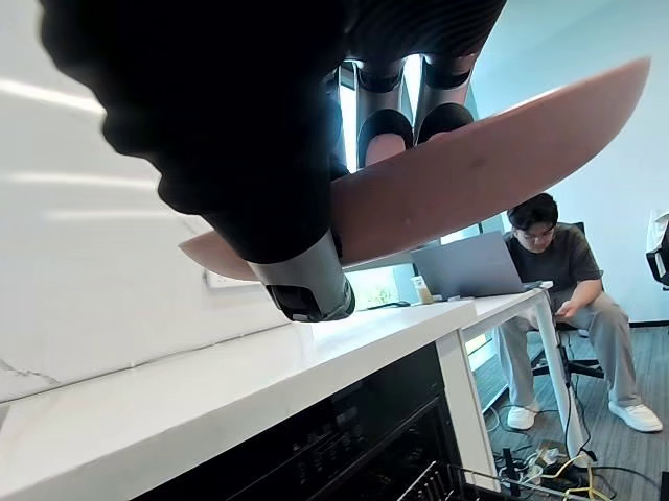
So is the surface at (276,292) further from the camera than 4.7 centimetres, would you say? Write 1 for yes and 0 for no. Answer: 1
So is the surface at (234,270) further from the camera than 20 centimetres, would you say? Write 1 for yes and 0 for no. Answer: 0
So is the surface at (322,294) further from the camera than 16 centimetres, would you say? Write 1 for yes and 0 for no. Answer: 0
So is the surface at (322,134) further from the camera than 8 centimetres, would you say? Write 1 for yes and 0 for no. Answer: 0
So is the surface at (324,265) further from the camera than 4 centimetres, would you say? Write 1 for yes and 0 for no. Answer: 1
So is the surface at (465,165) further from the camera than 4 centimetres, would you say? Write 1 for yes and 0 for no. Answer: 1
